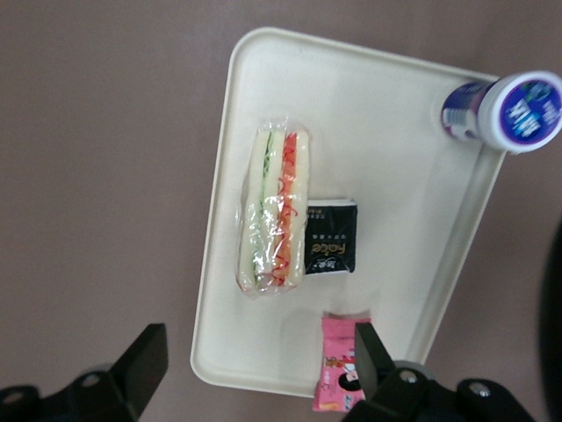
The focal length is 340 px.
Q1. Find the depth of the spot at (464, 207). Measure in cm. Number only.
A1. 33.8

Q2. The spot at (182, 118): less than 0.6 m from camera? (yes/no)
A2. yes

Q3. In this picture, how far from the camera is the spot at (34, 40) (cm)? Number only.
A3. 28.9

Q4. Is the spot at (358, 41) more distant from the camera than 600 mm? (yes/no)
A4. no

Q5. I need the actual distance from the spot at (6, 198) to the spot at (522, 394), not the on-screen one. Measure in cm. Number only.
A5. 62.3

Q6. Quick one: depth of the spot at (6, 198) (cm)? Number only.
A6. 33.0

